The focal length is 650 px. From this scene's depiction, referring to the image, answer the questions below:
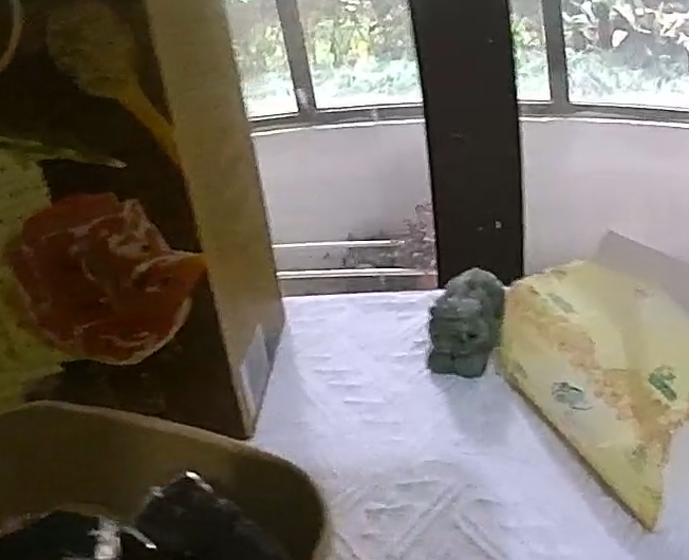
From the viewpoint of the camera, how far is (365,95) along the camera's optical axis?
2.01m

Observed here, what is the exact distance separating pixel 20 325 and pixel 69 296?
32mm

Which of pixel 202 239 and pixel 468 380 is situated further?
pixel 468 380

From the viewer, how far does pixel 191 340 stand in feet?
0.87

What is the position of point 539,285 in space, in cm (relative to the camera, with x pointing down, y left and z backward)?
(0.0, -8.8, -28.4)

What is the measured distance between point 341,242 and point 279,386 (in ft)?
5.42

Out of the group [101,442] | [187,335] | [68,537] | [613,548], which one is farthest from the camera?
[187,335]

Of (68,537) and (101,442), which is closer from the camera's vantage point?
(68,537)

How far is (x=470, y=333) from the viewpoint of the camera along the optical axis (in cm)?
30.5

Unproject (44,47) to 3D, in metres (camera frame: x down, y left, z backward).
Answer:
(-0.090, 0.103, -0.208)

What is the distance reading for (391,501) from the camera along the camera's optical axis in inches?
9.53

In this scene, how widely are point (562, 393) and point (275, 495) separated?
0.414 ft

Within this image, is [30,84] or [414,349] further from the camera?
[414,349]

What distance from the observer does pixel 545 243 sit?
1.90 metres

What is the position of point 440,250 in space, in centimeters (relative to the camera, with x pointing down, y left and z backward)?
(-2.4, -7.6, -50.9)

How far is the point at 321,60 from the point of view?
6.413 ft

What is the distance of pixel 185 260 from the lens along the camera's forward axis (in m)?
0.25

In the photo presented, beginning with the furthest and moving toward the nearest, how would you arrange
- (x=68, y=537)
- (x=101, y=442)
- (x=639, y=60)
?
(x=639, y=60)
(x=101, y=442)
(x=68, y=537)

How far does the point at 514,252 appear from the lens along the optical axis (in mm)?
492

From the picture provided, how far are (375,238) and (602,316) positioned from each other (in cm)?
168.6

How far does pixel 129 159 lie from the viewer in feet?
0.75

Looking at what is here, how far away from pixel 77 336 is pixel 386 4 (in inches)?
72.57

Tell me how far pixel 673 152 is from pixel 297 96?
1.16 m
